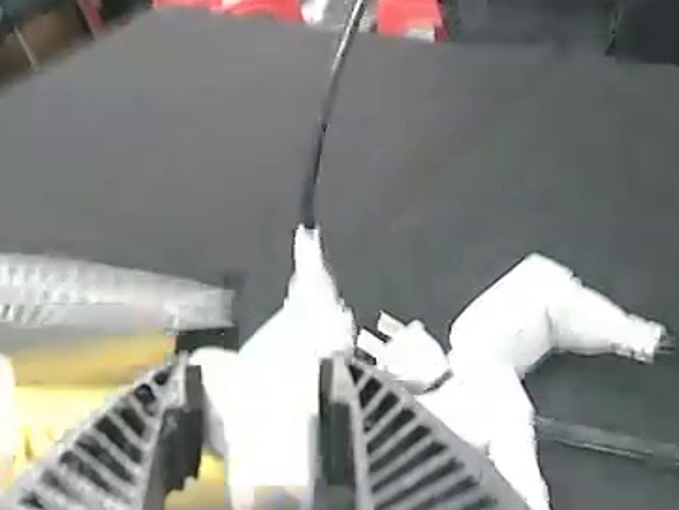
Between the white two-prong plug seen at [271, 443] and the point at [168, 183], what's the distance?
1. 9 in
2. 13 in
2

Between the point at [580, 223] and the point at [68, 332], what's the distance?
1. 14 in
2. 10 in
2

For this image, determine the depth of the point at [168, 183].
1. 31 in
2. 55 in
3. 18 in
4. 97 in
3

Looking at this photo, what's the depth of the white two-prong plug seen at [271, 443]?
1. 5 in
2. 3 in
1

Given the point at [258, 431] and the point at [580, 223], return the one farther from the camera.
1. the point at [580, 223]
2. the point at [258, 431]
1

